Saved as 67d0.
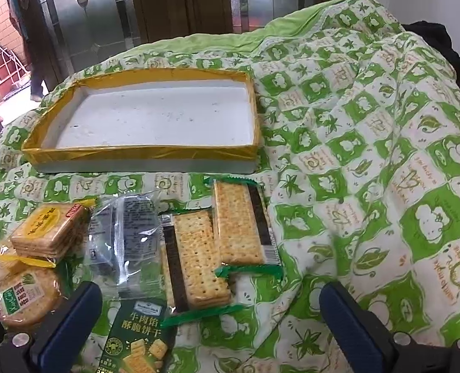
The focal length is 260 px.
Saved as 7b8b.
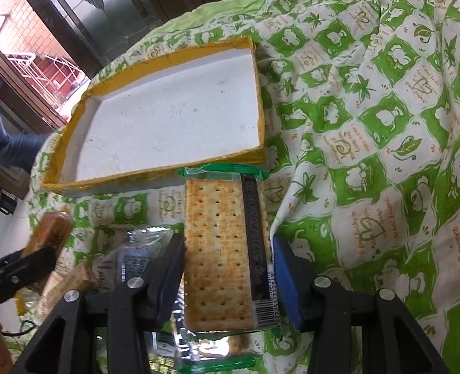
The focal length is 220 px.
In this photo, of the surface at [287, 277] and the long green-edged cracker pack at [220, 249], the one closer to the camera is the surface at [287, 277].
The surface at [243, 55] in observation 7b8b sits 26.5 cm from the camera.
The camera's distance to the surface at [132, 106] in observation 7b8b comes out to 29.6 cm.
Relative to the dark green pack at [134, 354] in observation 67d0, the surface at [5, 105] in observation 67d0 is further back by 190.5 cm.
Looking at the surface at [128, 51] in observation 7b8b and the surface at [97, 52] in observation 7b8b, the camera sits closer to the surface at [128, 51] in observation 7b8b.
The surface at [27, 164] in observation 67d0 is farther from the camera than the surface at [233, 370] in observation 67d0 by 14.6 cm.
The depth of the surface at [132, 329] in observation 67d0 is 16.2 cm.
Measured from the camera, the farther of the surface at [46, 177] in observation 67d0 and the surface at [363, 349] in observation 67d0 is the surface at [46, 177] in observation 67d0.
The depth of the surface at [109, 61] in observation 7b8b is 103.0 cm.
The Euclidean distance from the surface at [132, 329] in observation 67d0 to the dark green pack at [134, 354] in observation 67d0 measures 2.0 cm.
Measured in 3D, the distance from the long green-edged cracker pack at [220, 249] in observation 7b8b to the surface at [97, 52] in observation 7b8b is 141.4 cm.
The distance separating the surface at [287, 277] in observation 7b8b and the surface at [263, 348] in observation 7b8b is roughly 8.5 cm.
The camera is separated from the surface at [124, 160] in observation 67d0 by 26.2 cm.
